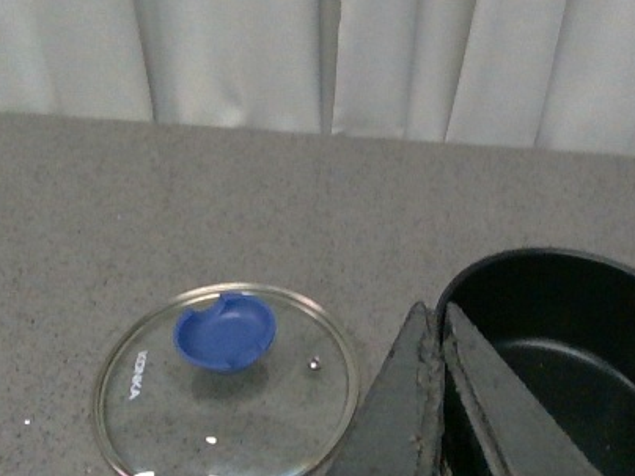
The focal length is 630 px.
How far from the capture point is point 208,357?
14.89 inches

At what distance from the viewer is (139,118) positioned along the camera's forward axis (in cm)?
70.1

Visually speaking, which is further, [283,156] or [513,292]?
[283,156]

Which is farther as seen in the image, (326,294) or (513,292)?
(326,294)

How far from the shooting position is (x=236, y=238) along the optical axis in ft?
1.787

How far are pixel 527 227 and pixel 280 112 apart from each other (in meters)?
0.287

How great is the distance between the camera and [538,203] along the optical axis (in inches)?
23.45

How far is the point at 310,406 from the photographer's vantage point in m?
0.408

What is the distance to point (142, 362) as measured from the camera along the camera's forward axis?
427mm

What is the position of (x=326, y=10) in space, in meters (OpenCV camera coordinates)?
(0.009, -0.227, 0.615)

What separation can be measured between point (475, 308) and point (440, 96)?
320 mm

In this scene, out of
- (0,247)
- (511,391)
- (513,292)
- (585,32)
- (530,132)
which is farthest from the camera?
(530,132)

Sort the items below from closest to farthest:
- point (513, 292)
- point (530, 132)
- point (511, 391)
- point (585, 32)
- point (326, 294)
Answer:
point (511, 391) < point (513, 292) < point (326, 294) < point (585, 32) < point (530, 132)

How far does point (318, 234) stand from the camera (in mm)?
550

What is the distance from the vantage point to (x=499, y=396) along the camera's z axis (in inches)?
2.95

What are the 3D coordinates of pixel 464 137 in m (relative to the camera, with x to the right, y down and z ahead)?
(0.162, -0.111, 0.676)

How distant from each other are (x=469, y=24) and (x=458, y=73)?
52 mm

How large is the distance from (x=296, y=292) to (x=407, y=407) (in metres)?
0.420

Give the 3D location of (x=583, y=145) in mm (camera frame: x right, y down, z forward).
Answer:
(296, -103, 672)

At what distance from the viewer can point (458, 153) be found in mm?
666

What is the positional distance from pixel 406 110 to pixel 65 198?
1.146ft

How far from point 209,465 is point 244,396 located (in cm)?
5.1

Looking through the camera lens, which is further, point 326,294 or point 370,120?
point 370,120
